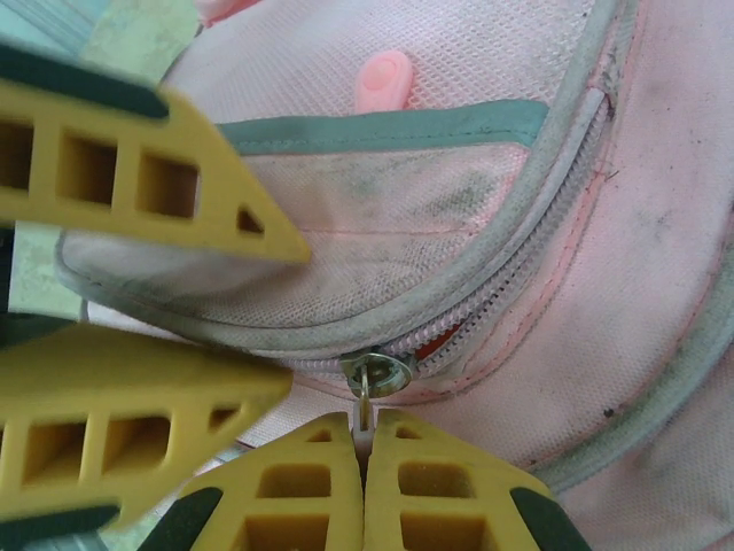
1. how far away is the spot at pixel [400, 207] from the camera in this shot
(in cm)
Close to 8.8 centimetres.
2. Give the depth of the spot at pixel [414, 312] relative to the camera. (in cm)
Its depth is about 7.6 centimetres.
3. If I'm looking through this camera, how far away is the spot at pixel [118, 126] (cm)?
Roughly 6.8 centimetres.
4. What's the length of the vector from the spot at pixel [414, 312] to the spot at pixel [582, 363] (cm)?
Approximately 3.8 centimetres.
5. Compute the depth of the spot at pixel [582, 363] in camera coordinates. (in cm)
I'd estimate 8.8 centimetres.
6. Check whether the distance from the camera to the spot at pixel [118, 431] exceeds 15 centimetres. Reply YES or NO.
NO
